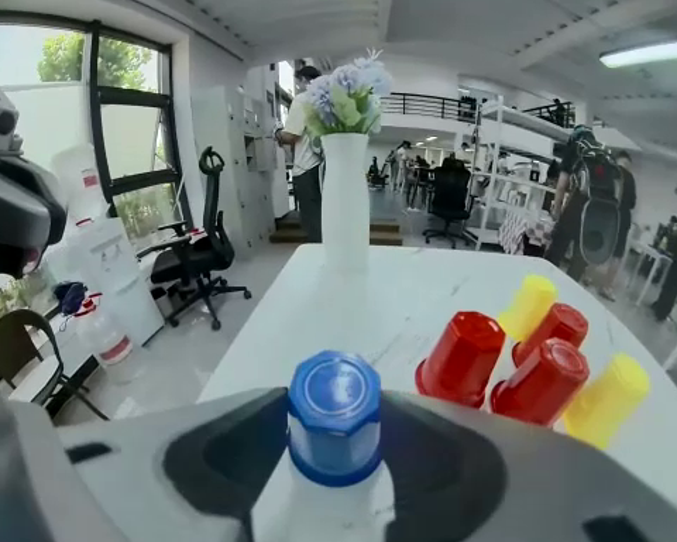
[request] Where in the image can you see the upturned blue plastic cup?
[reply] (334,415)
